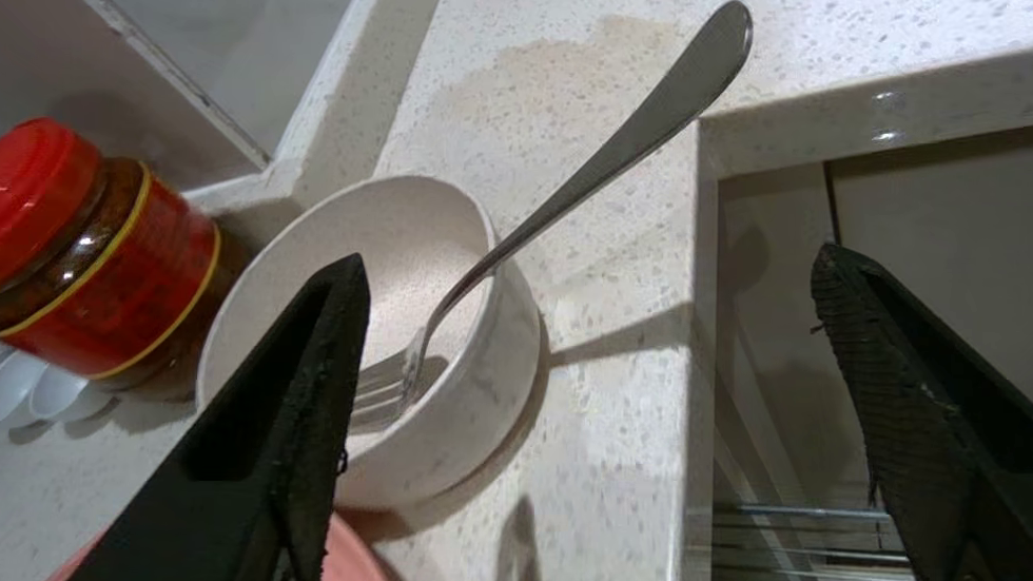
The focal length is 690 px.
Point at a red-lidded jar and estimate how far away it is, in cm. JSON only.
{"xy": [92, 267], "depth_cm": 25.1}
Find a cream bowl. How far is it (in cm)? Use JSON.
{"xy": [405, 219], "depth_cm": 26.2}
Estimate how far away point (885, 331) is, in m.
0.097
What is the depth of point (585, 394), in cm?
23.6
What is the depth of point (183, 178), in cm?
33.5
